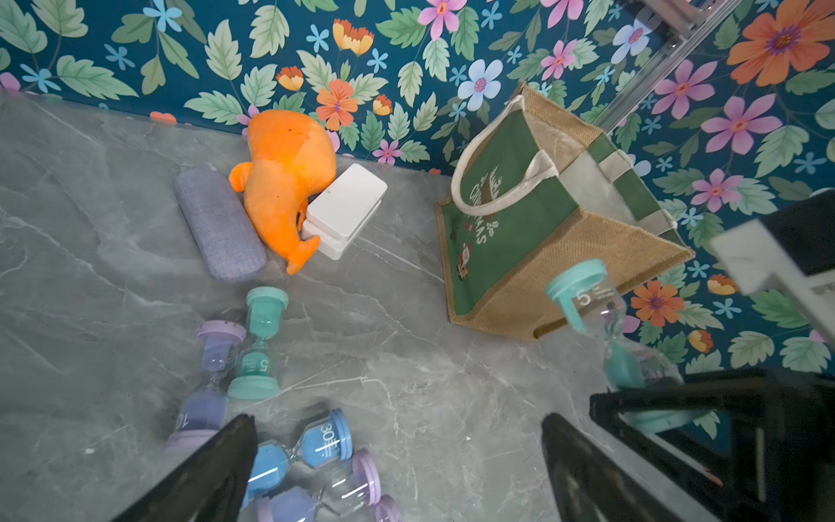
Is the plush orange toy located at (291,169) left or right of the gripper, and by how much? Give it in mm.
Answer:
145 mm left
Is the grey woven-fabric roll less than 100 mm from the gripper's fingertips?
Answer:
no
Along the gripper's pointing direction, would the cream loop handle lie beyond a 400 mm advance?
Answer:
no
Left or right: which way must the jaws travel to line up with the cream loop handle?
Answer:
right
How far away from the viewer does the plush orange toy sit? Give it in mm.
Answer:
around 380 mm
